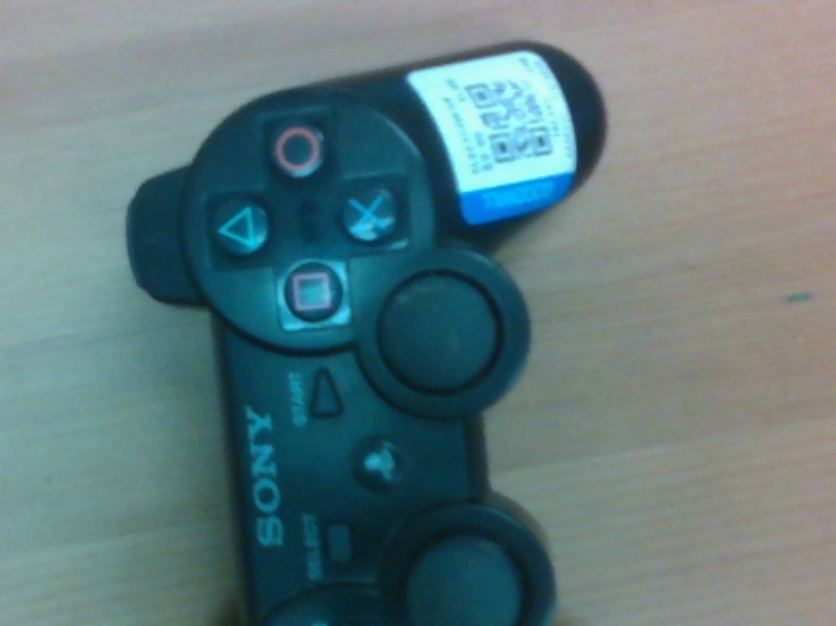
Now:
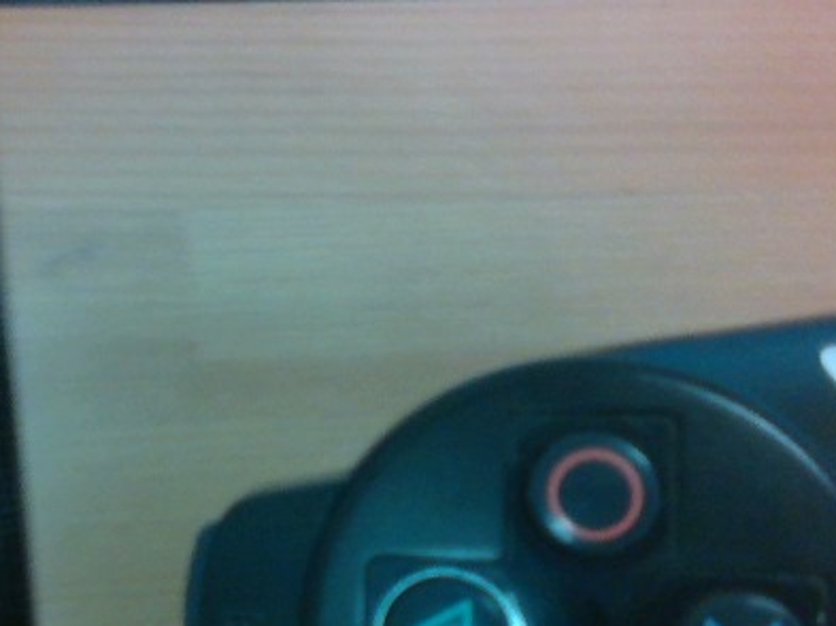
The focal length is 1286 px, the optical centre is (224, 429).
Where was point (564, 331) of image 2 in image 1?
[30, 46]
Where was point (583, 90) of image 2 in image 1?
out of view
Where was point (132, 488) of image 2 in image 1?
out of view
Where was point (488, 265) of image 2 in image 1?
out of view
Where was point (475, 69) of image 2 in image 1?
out of view
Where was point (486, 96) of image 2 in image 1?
out of view
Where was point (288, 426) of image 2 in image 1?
out of view
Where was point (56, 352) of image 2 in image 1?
out of view
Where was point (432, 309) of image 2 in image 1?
out of view
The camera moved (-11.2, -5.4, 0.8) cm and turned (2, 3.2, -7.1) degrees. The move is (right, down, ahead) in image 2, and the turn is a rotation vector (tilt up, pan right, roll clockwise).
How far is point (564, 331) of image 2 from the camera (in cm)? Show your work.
Match in image 1: (30, 46)
Lens distortion: small
Without the rotation = (30, 46) rotated by (-2, -3.2, 7.1) degrees = (5, 66)
Shift in x = 5 − 564 = -559 px
Pixels from centre = 5 − 224 = -219 px
Depth = (focal length × move right − pixels from centre × move ahead) / shift = (1286 × (-11.2) − (-219) × 0.8) / (-559) = (-14403.2 − (-175.2)) / (-559) = -14228 / (-559) = 25.5 cm
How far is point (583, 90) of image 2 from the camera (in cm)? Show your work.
Match in image 1: out of view, so can't triangulate
Depth ≈ 25.4 cm
